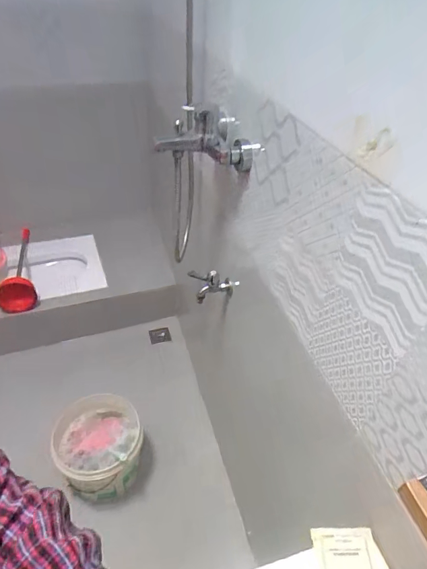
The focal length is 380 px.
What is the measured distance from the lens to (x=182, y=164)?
0.842 meters

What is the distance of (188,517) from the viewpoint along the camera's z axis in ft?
3.994

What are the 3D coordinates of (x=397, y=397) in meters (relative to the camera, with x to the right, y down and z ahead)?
(0.207, 0.128, 0.433)

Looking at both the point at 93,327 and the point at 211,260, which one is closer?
the point at 211,260

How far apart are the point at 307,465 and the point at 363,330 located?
4.272ft

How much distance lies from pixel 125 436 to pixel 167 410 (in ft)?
0.961

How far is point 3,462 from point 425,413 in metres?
0.413

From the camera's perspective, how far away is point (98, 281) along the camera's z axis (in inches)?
70.83

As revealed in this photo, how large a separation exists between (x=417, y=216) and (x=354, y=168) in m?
0.112

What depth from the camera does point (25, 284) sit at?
1497 mm

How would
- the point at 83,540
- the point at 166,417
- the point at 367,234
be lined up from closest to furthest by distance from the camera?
the point at 83,540 < the point at 367,234 < the point at 166,417

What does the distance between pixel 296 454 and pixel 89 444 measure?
2.885 ft

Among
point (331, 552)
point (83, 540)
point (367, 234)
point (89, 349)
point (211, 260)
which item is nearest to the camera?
point (83, 540)

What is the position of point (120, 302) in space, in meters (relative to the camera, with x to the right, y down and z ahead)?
(-0.396, 0.076, 1.641)

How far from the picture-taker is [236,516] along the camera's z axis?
4.081ft

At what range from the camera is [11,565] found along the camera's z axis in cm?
30.0

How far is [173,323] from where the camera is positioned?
67.10 inches

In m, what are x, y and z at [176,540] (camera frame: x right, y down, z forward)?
(-0.113, 0.777, 1.163)

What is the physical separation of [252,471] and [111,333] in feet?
2.783

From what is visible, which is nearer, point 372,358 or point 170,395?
point 372,358

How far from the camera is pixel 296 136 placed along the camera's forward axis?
0.550 m

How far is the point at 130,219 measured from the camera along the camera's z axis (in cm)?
144.8

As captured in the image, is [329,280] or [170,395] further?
[170,395]
